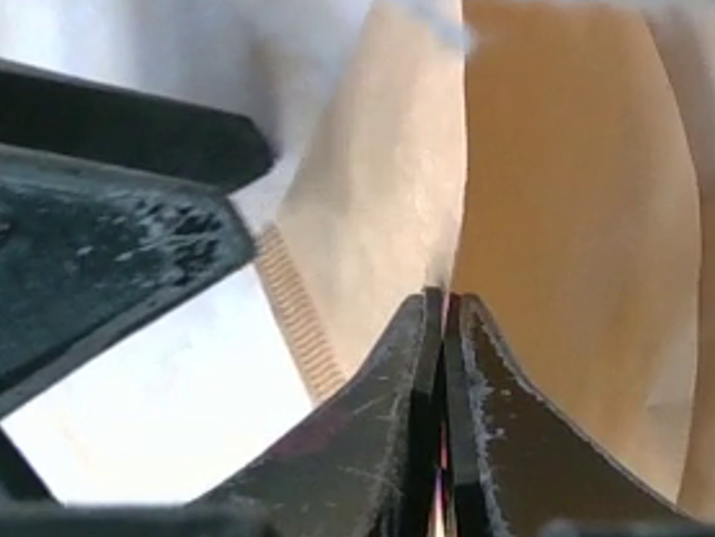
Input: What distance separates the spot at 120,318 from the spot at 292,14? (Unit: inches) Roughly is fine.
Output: 3 in
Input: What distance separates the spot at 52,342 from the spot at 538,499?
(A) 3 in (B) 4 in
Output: B
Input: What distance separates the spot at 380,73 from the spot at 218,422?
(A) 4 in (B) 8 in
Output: A
